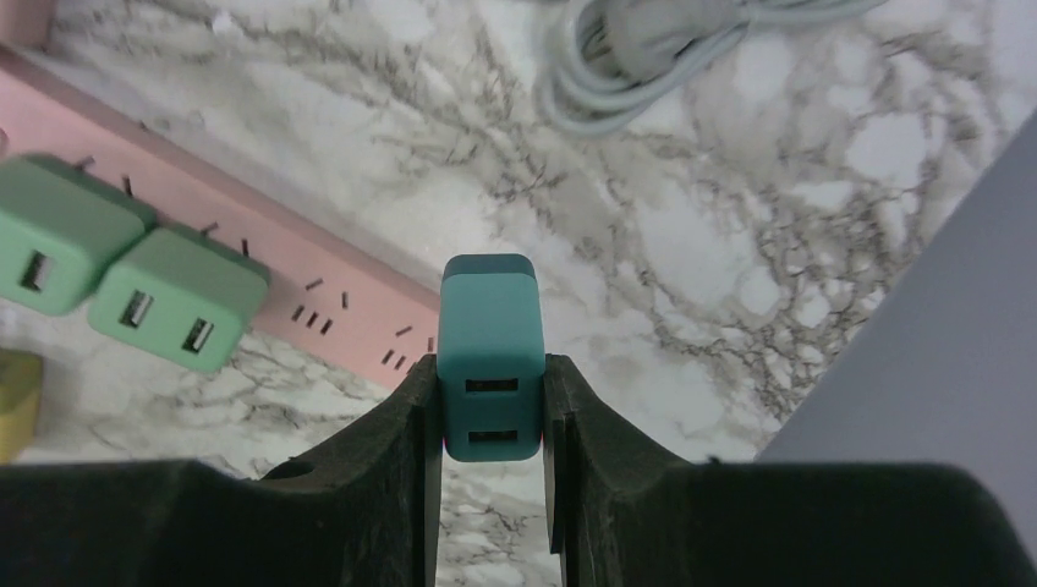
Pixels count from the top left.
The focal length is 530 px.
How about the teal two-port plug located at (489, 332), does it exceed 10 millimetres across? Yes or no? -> yes
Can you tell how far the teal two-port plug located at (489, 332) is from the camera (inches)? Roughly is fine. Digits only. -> 5
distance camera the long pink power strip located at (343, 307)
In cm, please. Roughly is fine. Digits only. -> 22
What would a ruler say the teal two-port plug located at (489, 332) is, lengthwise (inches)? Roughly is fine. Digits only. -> 2
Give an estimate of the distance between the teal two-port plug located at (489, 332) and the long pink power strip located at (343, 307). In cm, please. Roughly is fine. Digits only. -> 11
